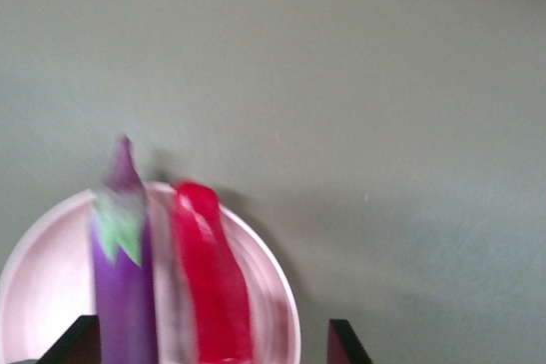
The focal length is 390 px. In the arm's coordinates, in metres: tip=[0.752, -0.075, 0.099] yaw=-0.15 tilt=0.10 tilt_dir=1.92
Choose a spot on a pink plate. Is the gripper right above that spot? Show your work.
Pink plate: pixel (43, 290)
Where the gripper would land: (225, 305)
Gap right in the picture ~ -0.129 m
Gap up in the picture ~ -0.001 m
Picture right, in the arm's axes = (cos(yaw), sin(yaw)) = (cos(-0.15), sin(-0.15)) = (0.989, -0.149)
Picture up, in the arm's axes = (-sin(yaw), cos(yaw)) = (0.149, 0.989)
Move = gap right * picture right + gap up * picture up = -0.129 * (0.989, -0.149) + (-0.001) * (0.149, 0.989) = (-0.128, 0.018) m
Goal = tip + move = (0.752, -0.075) + (-0.128, 0.018) = (0.624, -0.057) m
Length of the move = sqrt((-0.128)**2 + 0.018**2) = 0.129 m
Lined up (within 0.02 m)? 0.129 >= 0.02, so no
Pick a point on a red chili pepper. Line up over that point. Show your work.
Red chili pepper: pixel (208, 264)
Where the gripper would land: (225, 305)
Gap right in the picture ~ -0.009 m
Gap up in the picture ~ 0.024 m
Picture right, in the arm's axes = (cos(yaw), sin(yaw)) = (cos(-0.15), sin(-0.15)) = (0.989, -0.149)
Picture up, in the arm's axes = (-sin(yaw), cos(yaw)) = (0.149, 0.989)
Move = gap right * picture right + gap up * picture up = -0.009 * (0.989, -0.149) + 0.024 * (0.149, 0.989) = (-0.005, 0.025) m
Goal = tip + move = (0.752, -0.075) + (-0.005, 0.025) = (0.747, -0.050) m
Length of the move = sqrt((-0.005)**2 + 0.025**2) = 0.025 m
Lined up to begin with (within 0.02 m)? 0.025 >= 0.02, so no
